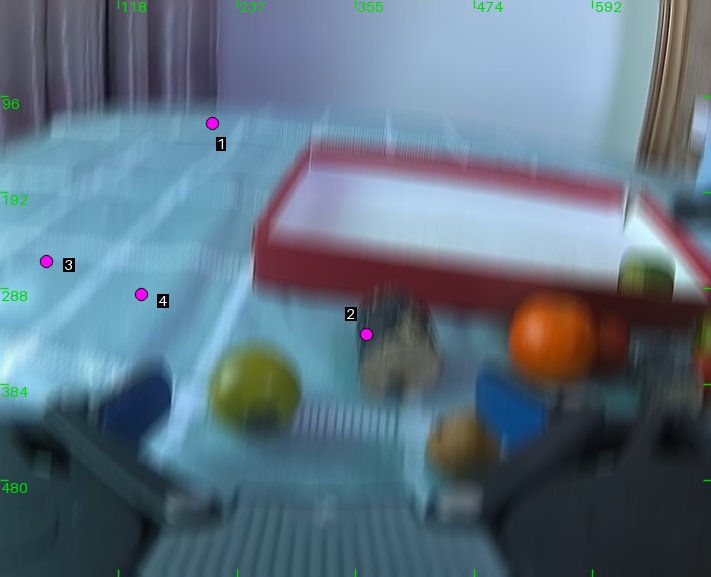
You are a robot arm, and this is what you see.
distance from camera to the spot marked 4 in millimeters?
227 mm

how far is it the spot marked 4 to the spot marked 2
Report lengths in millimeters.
125 mm

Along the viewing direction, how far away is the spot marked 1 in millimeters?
580 mm

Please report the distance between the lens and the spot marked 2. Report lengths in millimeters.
188 mm

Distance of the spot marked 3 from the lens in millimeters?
242 mm

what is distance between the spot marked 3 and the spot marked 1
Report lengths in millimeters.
397 mm

